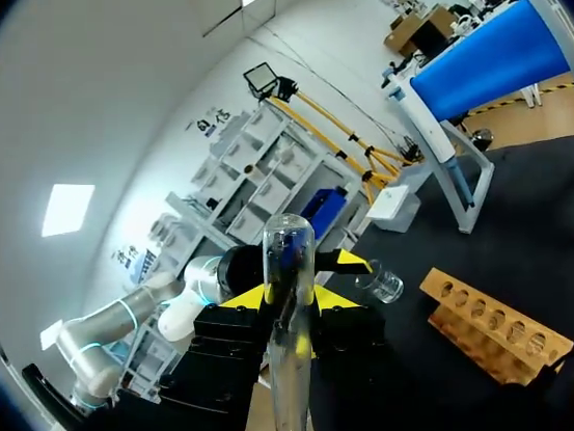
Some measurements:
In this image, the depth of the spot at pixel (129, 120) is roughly 1.6 meters.
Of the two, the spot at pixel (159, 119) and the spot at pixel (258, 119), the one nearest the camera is the spot at pixel (258, 119).
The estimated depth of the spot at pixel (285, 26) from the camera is 2.1 meters.
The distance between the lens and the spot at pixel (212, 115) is 2.2 meters.
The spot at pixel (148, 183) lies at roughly 2.2 meters from the camera.
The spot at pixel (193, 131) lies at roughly 2.2 meters from the camera.
